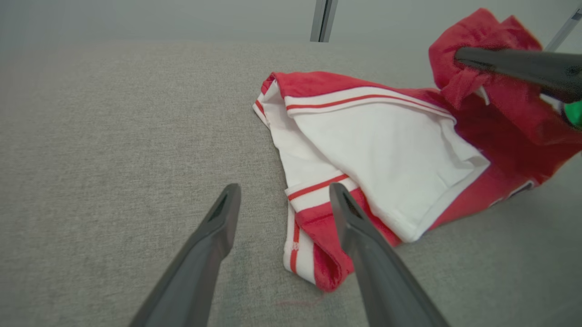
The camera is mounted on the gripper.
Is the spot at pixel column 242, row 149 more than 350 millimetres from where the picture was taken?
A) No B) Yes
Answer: A
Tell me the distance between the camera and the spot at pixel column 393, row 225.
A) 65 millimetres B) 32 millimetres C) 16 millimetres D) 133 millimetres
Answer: D
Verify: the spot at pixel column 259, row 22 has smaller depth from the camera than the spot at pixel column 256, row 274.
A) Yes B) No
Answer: B
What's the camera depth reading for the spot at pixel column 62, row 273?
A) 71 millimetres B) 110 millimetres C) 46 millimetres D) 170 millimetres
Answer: B
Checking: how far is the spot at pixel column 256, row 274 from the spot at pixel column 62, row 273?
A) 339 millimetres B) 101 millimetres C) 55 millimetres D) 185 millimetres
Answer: B
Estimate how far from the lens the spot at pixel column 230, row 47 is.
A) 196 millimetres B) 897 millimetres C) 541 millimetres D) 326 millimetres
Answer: D
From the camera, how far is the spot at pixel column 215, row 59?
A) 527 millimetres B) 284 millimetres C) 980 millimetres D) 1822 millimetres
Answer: B
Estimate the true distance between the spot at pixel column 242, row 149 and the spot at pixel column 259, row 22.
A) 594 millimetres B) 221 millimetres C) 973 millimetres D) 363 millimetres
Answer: A
